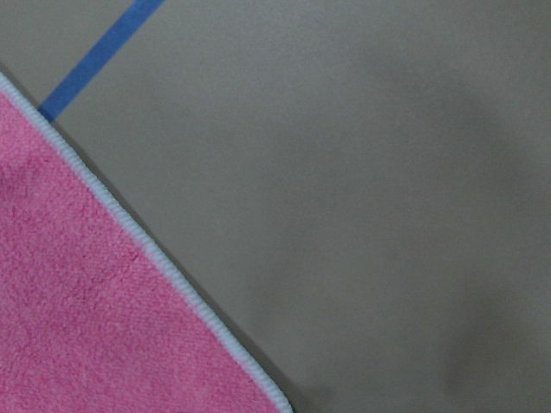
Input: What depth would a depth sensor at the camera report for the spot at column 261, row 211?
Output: roughly 16.7 centimeters
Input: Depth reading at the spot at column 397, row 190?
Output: roughly 15.5 centimeters
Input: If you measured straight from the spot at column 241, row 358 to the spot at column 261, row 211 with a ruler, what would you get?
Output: roughly 6.2 centimeters
